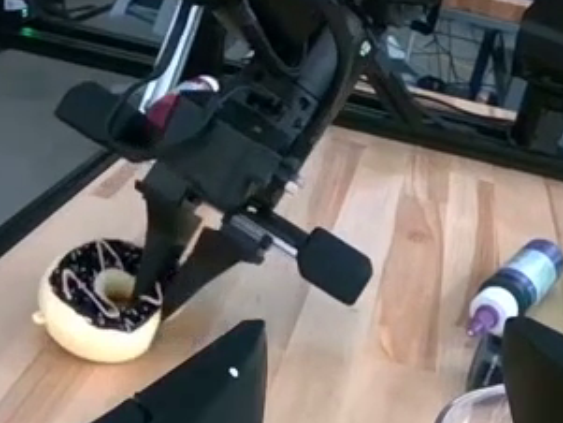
How wide should I open the fingers to get around the small bottle @ (520, 281)? About 3.1 cm
Looking at this photo, what's the depth of the small bottle @ (520, 281)? About 40.0 cm
